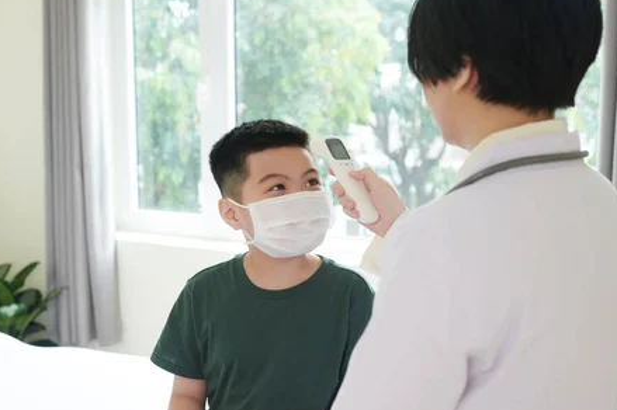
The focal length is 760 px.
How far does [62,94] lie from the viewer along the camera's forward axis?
3214 millimetres

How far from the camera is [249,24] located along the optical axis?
3079 millimetres

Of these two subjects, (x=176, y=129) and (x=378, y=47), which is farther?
(x=176, y=129)

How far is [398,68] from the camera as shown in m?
2.78

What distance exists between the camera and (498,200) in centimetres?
67

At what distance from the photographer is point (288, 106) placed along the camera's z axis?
302cm

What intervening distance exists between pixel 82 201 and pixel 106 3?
83 centimetres

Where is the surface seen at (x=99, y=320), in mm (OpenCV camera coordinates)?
(-889, 493, 3252)

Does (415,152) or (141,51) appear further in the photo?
(141,51)

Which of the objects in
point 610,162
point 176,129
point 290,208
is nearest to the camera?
point 290,208

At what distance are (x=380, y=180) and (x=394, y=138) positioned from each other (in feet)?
5.63

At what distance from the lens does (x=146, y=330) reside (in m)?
3.27

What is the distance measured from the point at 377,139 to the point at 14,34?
1782 millimetres

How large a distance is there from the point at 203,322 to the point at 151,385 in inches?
32.2

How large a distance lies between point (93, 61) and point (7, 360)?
1.38 m

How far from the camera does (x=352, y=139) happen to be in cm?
289

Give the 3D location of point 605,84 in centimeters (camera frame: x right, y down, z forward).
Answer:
(80, -33, 206)

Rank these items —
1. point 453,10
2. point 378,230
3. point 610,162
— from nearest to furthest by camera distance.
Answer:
point 453,10
point 378,230
point 610,162

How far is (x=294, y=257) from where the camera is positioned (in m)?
1.42

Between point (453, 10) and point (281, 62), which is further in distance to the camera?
point (281, 62)

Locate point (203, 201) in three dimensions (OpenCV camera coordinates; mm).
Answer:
(-445, -15, 3239)

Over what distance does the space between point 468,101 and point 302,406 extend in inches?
29.1

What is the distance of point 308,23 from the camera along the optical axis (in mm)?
2944
